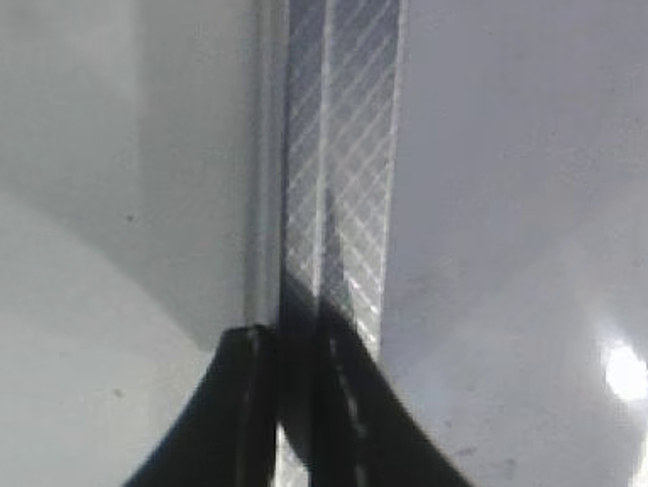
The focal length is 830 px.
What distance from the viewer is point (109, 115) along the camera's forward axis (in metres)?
0.111

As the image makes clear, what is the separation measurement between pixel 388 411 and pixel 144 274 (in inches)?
1.83

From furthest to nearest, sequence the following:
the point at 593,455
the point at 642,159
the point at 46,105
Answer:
the point at 593,455 > the point at 642,159 > the point at 46,105

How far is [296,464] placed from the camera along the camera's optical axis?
0.135 meters

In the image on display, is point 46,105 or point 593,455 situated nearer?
point 46,105

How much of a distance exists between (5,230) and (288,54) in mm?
46

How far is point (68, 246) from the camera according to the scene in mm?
118

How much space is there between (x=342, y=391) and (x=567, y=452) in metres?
0.070

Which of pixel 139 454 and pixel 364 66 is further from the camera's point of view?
pixel 139 454

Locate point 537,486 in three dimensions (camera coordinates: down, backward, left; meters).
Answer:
(0.042, -0.154, -0.037)

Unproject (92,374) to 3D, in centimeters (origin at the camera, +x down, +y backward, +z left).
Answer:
(2.0, -12.9, 3.6)

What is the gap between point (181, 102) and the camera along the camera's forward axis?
0.113 m

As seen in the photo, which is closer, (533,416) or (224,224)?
(224,224)

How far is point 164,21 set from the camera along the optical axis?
0.353 ft

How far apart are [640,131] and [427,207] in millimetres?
35

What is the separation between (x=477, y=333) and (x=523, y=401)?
17 millimetres

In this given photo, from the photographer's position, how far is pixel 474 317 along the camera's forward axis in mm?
135

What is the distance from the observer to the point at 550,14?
11.5 centimetres

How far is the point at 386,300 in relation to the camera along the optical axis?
0.424 ft

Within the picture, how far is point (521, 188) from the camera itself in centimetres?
12.7

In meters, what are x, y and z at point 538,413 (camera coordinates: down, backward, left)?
(0.028, -0.147, -0.036)

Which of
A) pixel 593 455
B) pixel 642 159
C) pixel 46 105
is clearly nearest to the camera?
pixel 46 105

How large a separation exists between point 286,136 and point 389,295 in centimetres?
3.1
